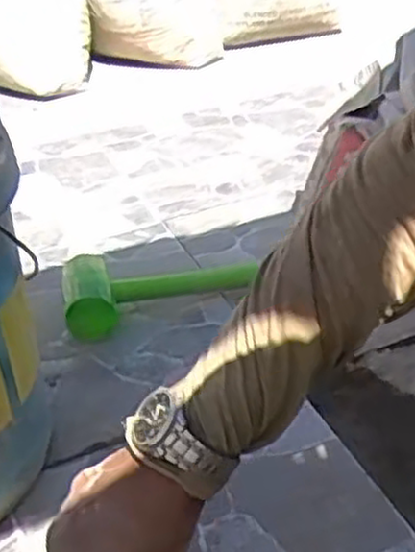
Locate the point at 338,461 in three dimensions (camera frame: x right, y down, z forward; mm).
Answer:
(122, 172, 685)

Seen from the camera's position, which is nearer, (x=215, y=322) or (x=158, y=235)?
(x=215, y=322)

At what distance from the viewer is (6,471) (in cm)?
64.0

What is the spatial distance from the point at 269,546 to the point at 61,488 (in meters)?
0.21

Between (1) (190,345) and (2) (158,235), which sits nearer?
(1) (190,345)

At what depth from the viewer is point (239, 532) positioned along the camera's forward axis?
62.3 centimetres

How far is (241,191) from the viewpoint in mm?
1130

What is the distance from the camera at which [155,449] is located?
17.34 inches

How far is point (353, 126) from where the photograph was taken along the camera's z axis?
0.85m

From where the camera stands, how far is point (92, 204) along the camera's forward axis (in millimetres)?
1119

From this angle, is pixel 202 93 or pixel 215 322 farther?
pixel 202 93

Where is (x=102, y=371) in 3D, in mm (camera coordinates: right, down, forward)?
(-114, 104, 821)

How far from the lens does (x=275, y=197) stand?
1.11m

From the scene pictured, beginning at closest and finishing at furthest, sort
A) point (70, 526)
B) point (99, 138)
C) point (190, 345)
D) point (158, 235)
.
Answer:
point (70, 526), point (190, 345), point (158, 235), point (99, 138)

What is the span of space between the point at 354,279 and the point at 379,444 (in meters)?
0.34

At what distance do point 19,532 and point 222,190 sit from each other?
0.62 meters

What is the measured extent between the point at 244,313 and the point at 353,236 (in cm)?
8.0

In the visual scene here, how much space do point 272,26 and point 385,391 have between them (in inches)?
42.86

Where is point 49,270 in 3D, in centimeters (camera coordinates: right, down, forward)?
(-20.6, -0.8, 98.7)

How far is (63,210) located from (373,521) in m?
0.67

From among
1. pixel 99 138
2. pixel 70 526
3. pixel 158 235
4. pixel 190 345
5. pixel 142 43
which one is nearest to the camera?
pixel 70 526

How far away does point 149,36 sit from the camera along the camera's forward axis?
4.955 feet

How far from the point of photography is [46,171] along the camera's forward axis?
1244 mm
